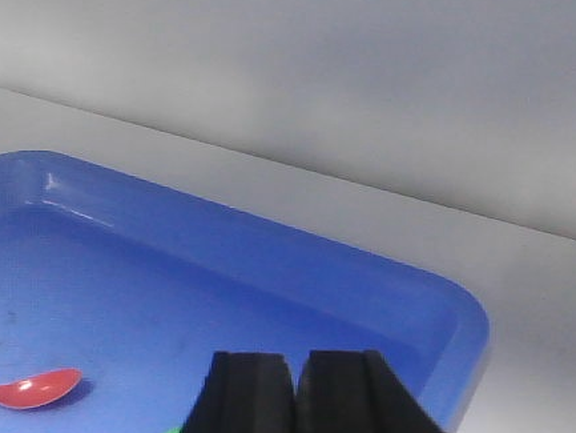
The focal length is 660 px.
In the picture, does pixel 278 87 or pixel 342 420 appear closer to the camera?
pixel 342 420

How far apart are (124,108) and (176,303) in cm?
28.8

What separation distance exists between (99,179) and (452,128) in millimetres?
233

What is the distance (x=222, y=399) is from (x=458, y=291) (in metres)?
0.232

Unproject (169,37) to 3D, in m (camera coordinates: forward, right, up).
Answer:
(0.525, -0.094, 0.141)

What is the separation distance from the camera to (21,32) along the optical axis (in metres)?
0.604

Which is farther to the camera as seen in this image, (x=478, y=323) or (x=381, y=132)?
(x=381, y=132)

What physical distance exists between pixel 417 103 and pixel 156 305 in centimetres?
22.4

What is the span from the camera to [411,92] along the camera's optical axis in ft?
1.462

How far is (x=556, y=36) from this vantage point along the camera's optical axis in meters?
0.387

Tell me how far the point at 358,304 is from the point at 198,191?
0.576ft

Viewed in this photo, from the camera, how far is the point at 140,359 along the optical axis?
0.308m

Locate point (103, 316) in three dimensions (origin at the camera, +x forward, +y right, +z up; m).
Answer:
(0.334, -0.094, -0.051)

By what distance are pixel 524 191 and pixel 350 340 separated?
18.4 cm

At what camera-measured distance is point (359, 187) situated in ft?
1.577

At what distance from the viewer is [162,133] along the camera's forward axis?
55.4 cm

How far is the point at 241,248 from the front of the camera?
1.200ft

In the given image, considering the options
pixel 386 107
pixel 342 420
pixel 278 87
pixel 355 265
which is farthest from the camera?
pixel 278 87

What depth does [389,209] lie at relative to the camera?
452mm

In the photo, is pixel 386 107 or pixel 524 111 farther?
pixel 386 107

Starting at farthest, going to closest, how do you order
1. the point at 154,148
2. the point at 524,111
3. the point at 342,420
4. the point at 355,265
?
the point at 154,148 > the point at 524,111 > the point at 355,265 > the point at 342,420

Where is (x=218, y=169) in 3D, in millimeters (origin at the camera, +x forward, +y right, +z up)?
(497, -52, 35)

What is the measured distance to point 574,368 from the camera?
0.318 m
